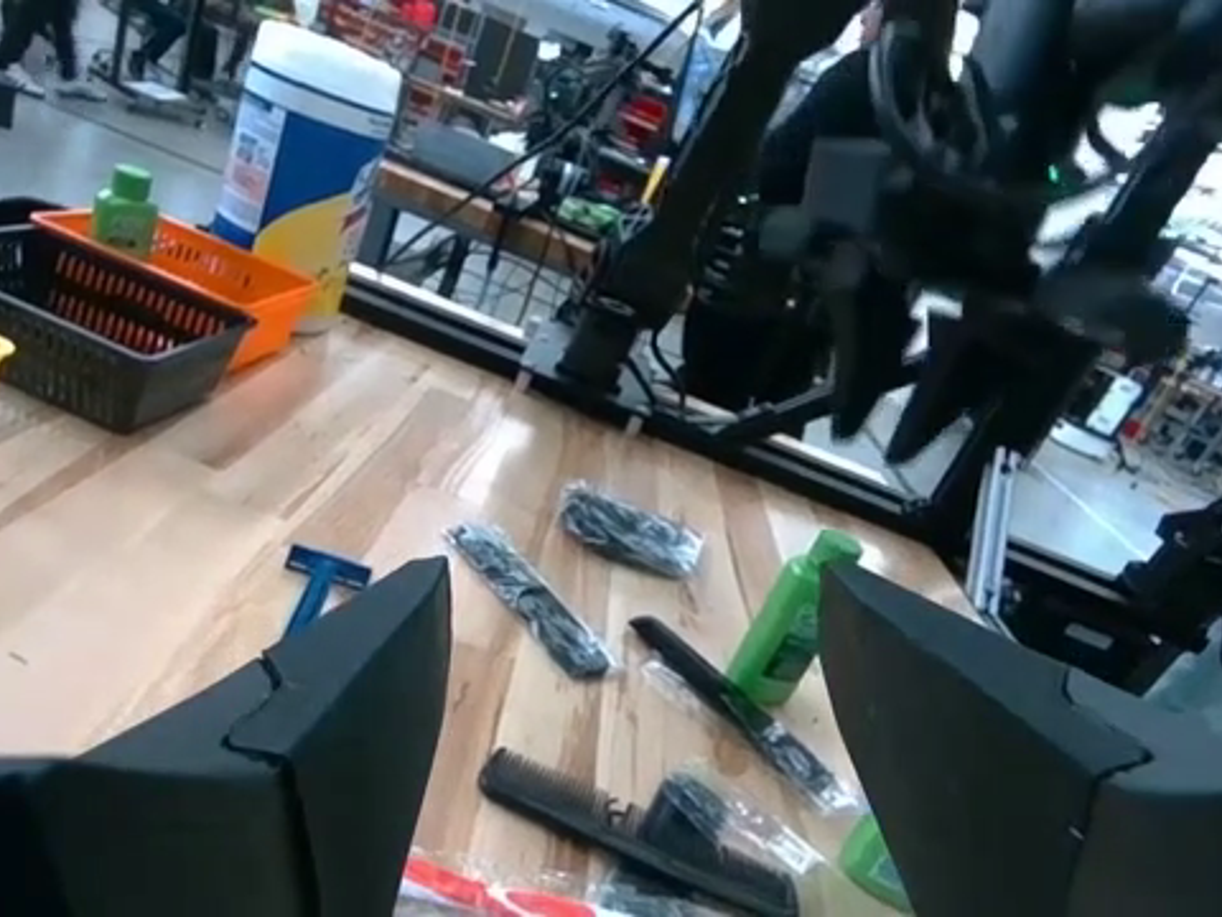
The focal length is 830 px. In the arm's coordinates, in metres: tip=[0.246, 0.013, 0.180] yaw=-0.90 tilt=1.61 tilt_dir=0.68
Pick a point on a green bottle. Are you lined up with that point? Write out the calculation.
Green bottle: pixel (772, 658)
Going straight down, the gripper lands: below the image
Offset right in the image ≈ 0.155 m
Offset up in the image ≈ 0.276 m
Image right, in the arm's axes = (cos(yaw), sin(yaw)) = (cos(-0.90), sin(-0.90)) = (0.622, -0.783)
Image up, in the arm's axes = (-sin(yaw), cos(yaw)) = (0.783, 0.622)
Move = offset right · image right + offset up · image up = 0.155 · (0.622, -0.783) + 0.276 · (0.783, 0.622) = (0.313, 0.050) m
New position = tip + move = (0.246, 0.013) + (0.313, 0.050) = (0.559, 0.063) m
Distance to move = √(0.313² + 0.050²) = 0.317 m
Lined up (within 0.02 m)? 0.317 ≥ 0.02, so no
